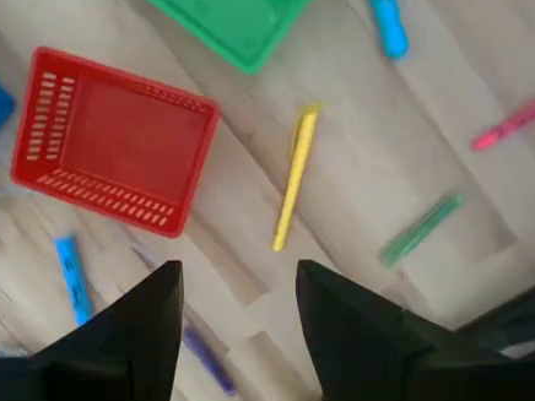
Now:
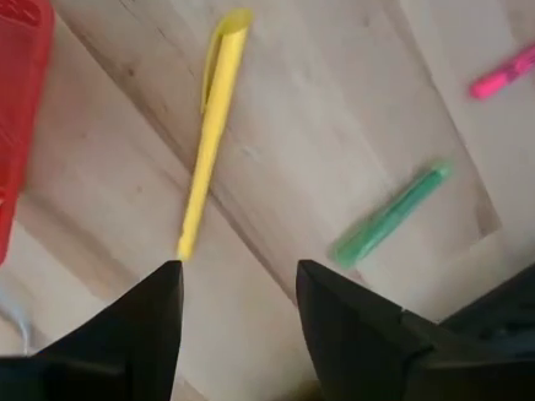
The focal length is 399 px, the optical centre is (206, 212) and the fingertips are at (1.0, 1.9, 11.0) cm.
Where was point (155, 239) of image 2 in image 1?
[259, 238]
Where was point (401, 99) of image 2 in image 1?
[423, 150]
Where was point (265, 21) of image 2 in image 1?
[330, 107]
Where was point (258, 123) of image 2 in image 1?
[326, 166]
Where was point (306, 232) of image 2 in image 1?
[360, 237]
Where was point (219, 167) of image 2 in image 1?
[301, 194]
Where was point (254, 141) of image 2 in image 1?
[323, 178]
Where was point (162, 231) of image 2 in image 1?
[264, 233]
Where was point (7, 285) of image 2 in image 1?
[166, 259]
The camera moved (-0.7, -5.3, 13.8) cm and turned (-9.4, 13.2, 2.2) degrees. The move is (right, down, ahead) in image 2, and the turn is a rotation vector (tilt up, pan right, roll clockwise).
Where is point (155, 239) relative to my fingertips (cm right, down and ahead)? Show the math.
In image 1: (259, 238)
Lens distortion: small
Without the rotation = (259, 238) rotated by (9.4, -13.2, -2.2) degrees = (166, 172)
Parallax in y = 172 - 239 = -67 px
Pixels from centre = 172 - 212 = -40 px
Depth = (focal length × move down - pixels from centre × move ahead) / parallax = (399 × (-5.3) - (-40) × 13.8) / (-67) = (-2114.7 - (-552)) / (-67) = -1562.7 / (-67) = 23.3 cm
Right of the camera = (x - centre x) × depth / focal length = (155 - 206) × 23.3 / 399 = -3.0 cm
Down from the camera = (y - centre y) × depth / focal length = (239 - 212) × 23.3 / 399 = 1.6 cm
From the fingertips = (right, down, depth) - fingertips = (-3.0, 1.6, 23.3) - (1.0, 1.9, 11.0) = (-4.0, -0.3, 12.3) cm
Is that point where the fingertips would close? no
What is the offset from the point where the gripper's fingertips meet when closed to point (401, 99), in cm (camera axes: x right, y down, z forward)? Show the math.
In image 1: (423, 150)
Lens distortion: small
Without the rotation = (423, 150) rotated by (9.4, -13.2, -2.2) degrees = (318, 83)
Parallax in x = 318 - 401 = -83 px
Pixels from centre = 318 - 206 = 112 px
Depth = (focal length × move right - pixels from centre × move ahead) / parallax = (399 × (-0.7) - 112 × 13.8) / (-83) = (-279.3 - 1545.6) / (-83) = -1824.9 / (-83) = 22.0 cm
Right of the camera ≈ 10.9 cm
Down from the camera ≈ -6.3 cm
From the fingertips = (right, down, depth) - fingertips = (10.9, -6.3, 22.0) - (1.0, 1.9, 11.0) = (9.9, -8.2, 11.0) cm
Is that point where the fingertips would close? no
